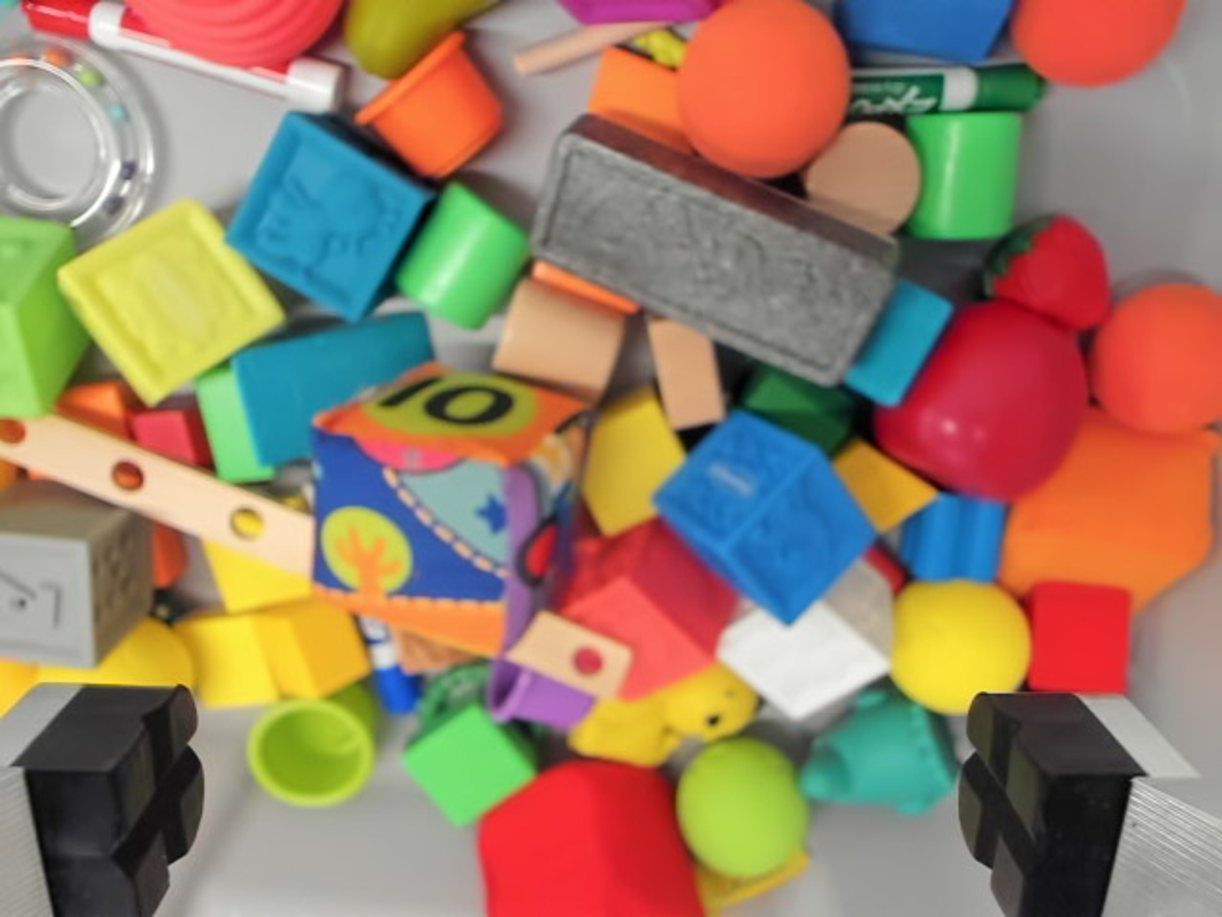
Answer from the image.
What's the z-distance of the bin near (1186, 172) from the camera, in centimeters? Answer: About 41 centimeters.
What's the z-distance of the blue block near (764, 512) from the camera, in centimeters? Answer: About 35 centimeters.
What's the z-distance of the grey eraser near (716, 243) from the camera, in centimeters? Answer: About 34 centimeters.
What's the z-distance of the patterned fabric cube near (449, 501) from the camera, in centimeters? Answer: About 32 centimeters.
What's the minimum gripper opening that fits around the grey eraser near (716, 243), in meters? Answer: Best guess: 0.06 meters.
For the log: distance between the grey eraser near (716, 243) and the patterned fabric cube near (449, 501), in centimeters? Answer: I'd say 13 centimeters.
